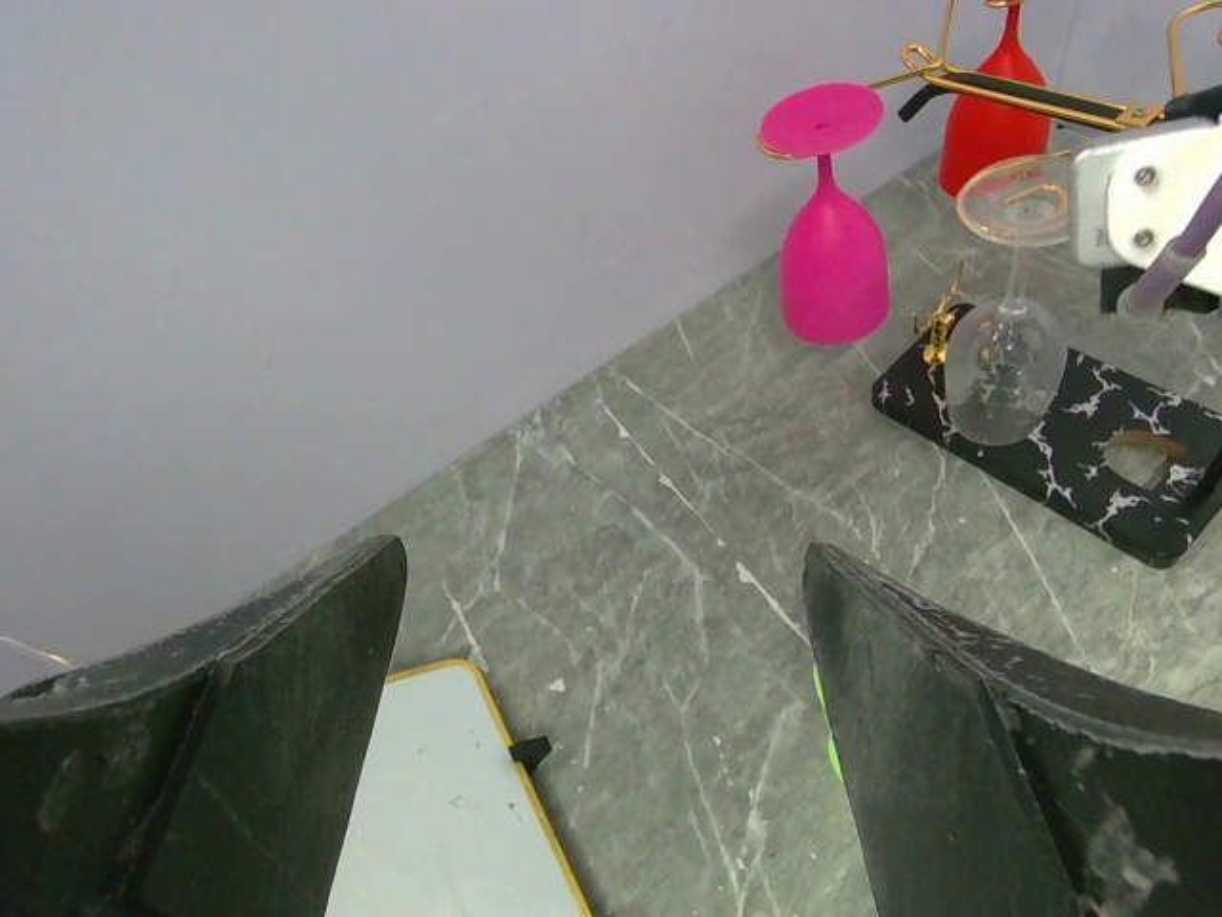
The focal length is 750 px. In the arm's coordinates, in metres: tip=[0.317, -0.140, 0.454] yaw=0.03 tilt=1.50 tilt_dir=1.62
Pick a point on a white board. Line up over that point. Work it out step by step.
White board: at (449, 803)
Where the gripper would land: (776, 871)
Gap right in the picture ≈ -0.215 m
Gap up in the picture ≈ 0.038 m
Picture right, in the arm's axes = (cos(yaw), sin(yaw)) = (cos(0.03), sin(0.03)) = (1.000, 0.030)
Picture up, in the arm's axes = (-sin(yaw), cos(yaw)) = (-0.030, 1.000)
Move = gap right × picture right + gap up × picture up = -0.215 × (1.000, 0.030) + 0.038 × (-0.030, 1.000) = (-0.216, 0.032) m
Goal = tip + move = (0.317, -0.140) + (-0.216, 0.032) = (0.101, -0.108) m
Length of the move = √((-0.216)² + 0.032²) = 0.218 m
Lined up to begin with (within 0.02 m)? 0.218 ≥ 0.02, so no
